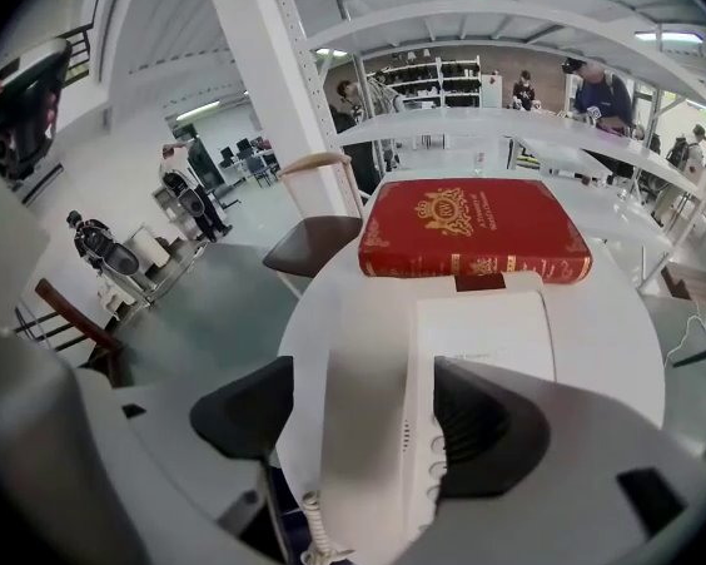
front-most of point (244, 361), point (482, 118): Point (482, 118).
camera-to-point (272, 105) distance: 0.55 m.
point (294, 113) range from camera: 0.56 m.
point (292, 211) distance from viewpoint: 2.70 m.
point (396, 177) camera range: 1.21 m.
lens-to-point (190, 300) distance: 1.63 m.
measured distance point (244, 361) to point (482, 118): 1.77 m.
